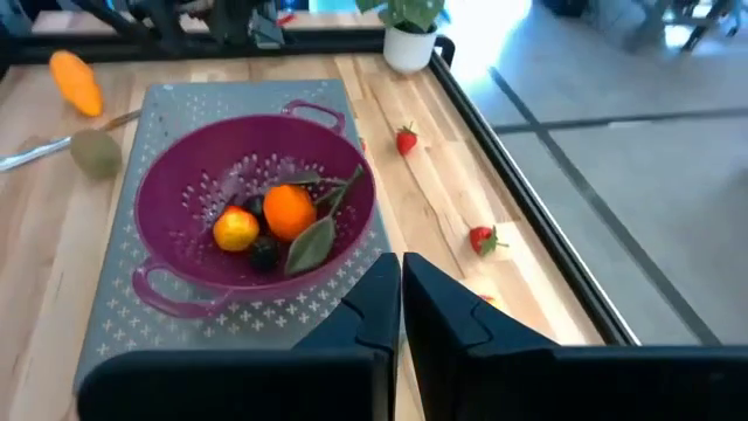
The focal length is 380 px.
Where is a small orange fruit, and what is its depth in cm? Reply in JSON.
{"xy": [289, 209], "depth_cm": 26.9}
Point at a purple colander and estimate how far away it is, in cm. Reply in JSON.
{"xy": [222, 165], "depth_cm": 29.9}
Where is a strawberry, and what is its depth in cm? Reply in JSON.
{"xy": [406, 138], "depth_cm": 58.1}
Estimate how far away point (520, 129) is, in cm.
217.2
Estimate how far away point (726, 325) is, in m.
1.493
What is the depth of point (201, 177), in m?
0.290
